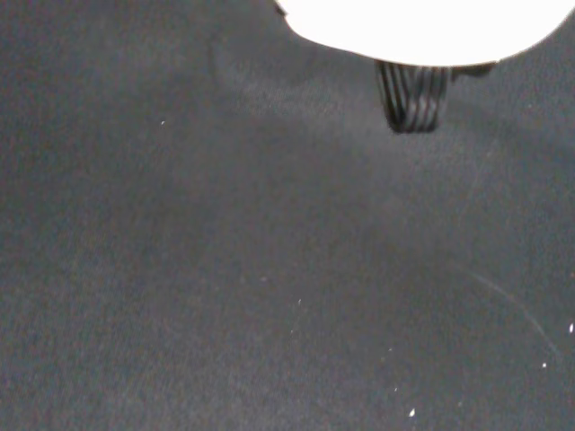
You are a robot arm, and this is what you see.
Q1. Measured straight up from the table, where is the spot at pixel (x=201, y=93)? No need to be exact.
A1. 0 millimetres

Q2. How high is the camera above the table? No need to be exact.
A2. 187 millimetres

